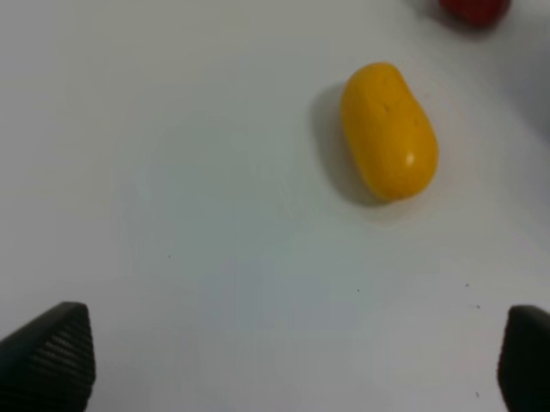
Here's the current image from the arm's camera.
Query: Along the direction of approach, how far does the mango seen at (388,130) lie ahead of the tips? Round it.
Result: 25 centimetres
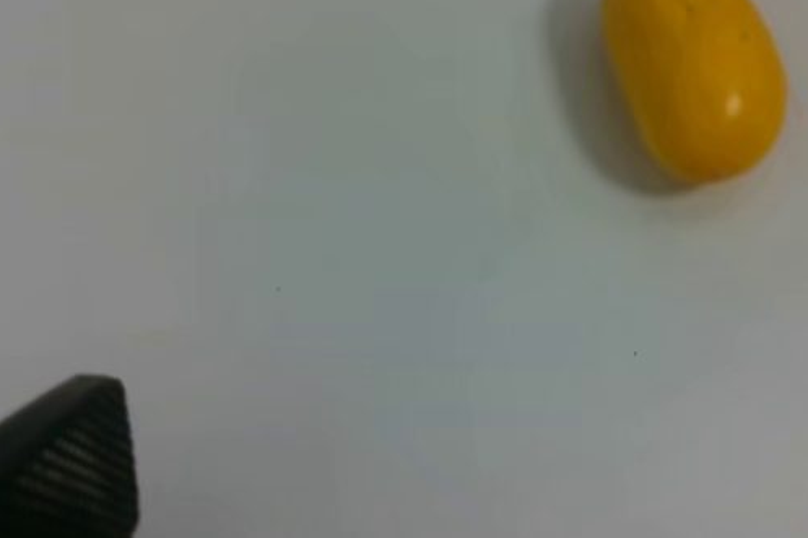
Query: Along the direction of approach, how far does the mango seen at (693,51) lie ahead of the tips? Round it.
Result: 25 centimetres
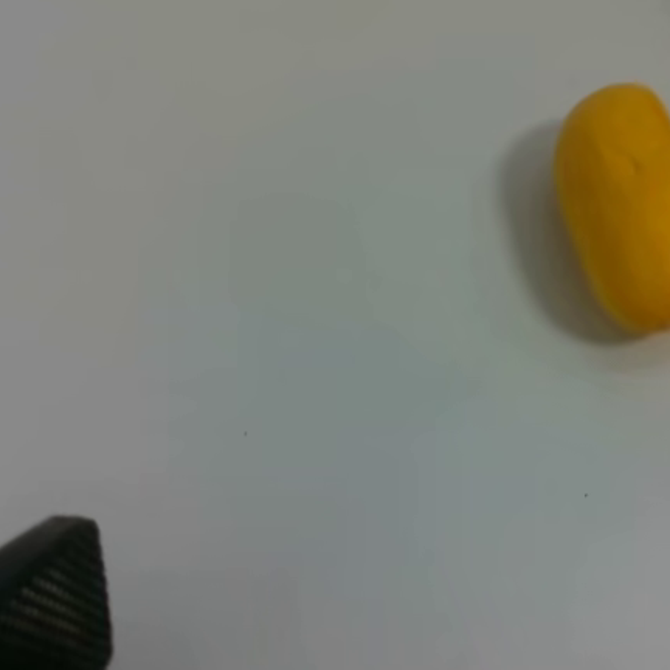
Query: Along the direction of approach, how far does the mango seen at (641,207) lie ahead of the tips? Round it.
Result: 25 centimetres
